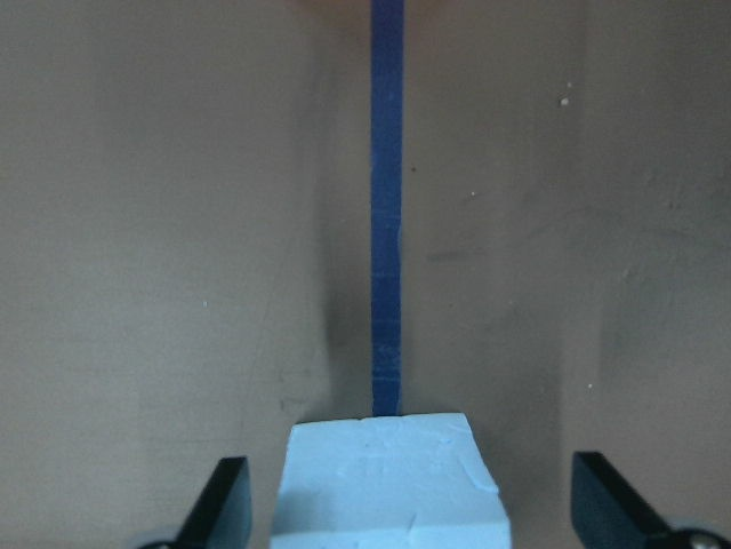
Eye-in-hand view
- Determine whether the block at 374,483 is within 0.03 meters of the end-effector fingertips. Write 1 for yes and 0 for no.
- 1
